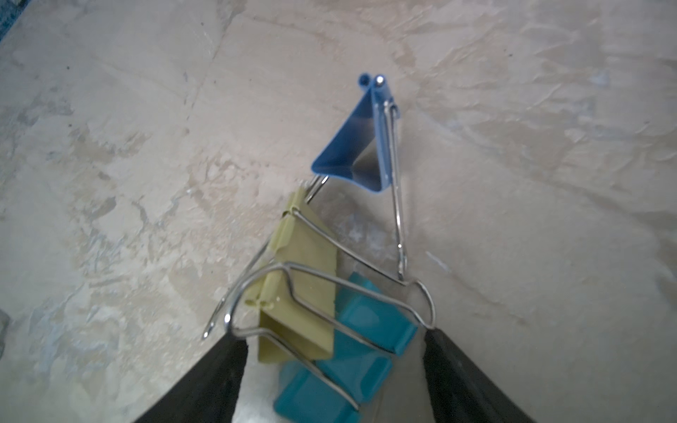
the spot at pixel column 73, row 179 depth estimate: 165 mm.
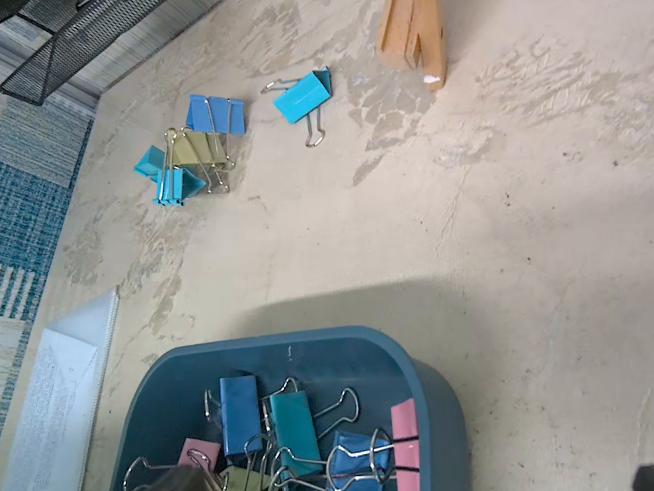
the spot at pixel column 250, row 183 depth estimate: 463 mm.
